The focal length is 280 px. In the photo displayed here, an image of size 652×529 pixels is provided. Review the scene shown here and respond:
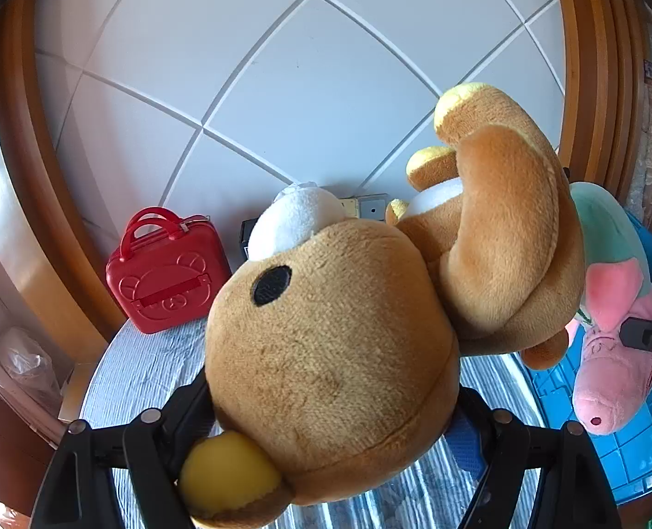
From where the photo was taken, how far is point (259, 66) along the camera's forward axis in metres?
0.505

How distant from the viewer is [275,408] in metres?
0.067

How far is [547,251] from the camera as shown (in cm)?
5.3

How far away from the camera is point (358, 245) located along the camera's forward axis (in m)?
0.080

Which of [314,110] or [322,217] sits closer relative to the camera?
[322,217]

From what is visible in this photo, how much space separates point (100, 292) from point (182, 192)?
0.411 m

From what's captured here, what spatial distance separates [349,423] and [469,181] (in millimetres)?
70

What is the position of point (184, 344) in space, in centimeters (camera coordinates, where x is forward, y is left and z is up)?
(61.6, 35.0, -19.2)

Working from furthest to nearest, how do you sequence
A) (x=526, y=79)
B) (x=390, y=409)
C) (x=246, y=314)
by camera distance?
1. (x=526, y=79)
2. (x=246, y=314)
3. (x=390, y=409)

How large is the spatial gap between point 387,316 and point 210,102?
0.666 meters

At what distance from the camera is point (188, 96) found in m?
0.513

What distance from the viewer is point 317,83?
547mm

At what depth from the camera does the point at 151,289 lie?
560mm

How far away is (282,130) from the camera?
606 millimetres

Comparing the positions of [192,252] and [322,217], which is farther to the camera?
[192,252]

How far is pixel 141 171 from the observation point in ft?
1.949

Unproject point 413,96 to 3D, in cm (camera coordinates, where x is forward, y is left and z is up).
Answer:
(58.2, -21.3, 41.4)

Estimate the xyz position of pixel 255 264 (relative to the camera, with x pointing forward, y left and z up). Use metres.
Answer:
(0.091, 0.023, 0.000)

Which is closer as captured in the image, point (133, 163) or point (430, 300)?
point (430, 300)

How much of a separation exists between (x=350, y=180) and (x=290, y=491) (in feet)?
2.307

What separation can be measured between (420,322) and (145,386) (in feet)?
2.244

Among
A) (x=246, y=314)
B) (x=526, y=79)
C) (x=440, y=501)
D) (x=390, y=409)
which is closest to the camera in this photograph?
(x=390, y=409)

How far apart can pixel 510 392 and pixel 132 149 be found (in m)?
1.023
